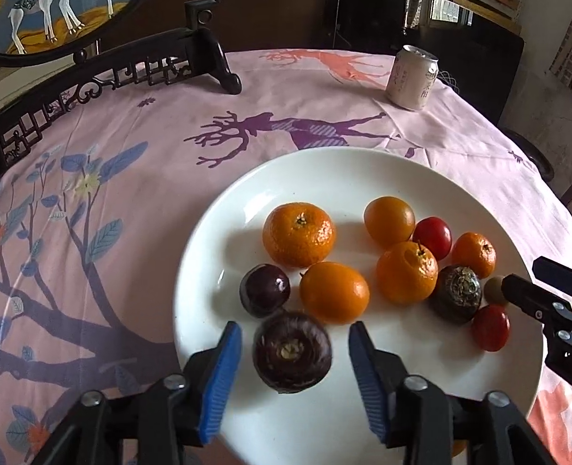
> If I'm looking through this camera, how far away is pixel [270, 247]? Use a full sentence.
Pixel [270, 247] lies at roughly 17.5 cm from the camera.
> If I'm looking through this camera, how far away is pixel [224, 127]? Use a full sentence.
Pixel [224, 127] lies at roughly 29.6 cm from the camera.
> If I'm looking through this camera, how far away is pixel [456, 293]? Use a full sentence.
Pixel [456, 293] lies at roughly 16.1 cm from the camera.
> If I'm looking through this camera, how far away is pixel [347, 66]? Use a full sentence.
Pixel [347, 66] lies at roughly 45.5 cm from the camera.
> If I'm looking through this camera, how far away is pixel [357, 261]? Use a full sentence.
Pixel [357, 261] lies at roughly 19.8 cm from the camera.
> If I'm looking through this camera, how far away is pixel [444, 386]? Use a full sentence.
Pixel [444, 386] lies at roughly 14.6 cm from the camera.
